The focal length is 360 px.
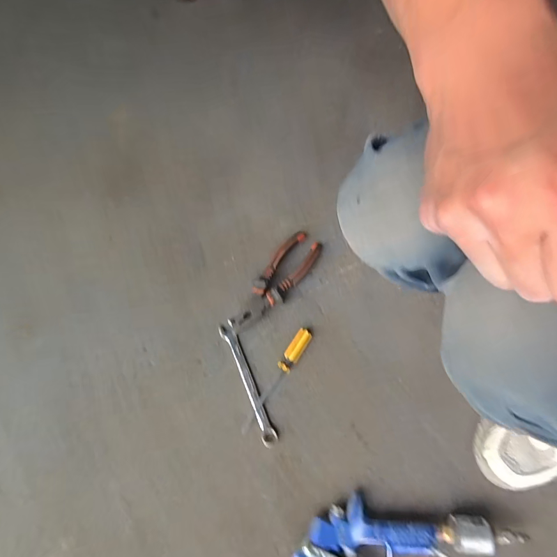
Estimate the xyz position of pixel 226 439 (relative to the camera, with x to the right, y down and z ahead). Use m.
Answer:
(-0.073, 0.224, 0.504)

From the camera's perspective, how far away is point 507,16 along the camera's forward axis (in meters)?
0.154

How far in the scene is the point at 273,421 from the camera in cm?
50.7

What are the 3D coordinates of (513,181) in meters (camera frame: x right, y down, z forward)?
(0.085, -0.035, 0.131)

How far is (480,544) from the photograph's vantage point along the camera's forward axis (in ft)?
1.432

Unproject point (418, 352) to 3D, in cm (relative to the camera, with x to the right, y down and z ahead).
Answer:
(21.4, 11.4, 55.2)

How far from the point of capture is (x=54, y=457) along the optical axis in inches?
19.27

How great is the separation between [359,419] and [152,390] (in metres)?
0.302

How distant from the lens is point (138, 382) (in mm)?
529

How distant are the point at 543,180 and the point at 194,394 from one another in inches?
19.58

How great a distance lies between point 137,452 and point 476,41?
55.8 cm

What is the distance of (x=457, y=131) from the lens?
159 mm

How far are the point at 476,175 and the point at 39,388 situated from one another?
1.954ft

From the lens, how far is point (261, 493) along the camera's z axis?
48.5cm

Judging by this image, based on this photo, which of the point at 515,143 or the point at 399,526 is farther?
the point at 399,526

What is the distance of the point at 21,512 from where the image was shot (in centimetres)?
46.1

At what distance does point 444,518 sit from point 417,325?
25.6 centimetres

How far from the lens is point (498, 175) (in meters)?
0.135

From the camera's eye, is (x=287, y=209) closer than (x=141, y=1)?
Yes

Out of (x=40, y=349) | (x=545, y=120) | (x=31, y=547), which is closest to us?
(x=545, y=120)

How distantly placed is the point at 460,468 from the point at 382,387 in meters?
0.143

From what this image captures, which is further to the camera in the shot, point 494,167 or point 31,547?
point 31,547

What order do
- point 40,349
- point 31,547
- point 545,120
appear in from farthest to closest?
point 40,349 > point 31,547 > point 545,120
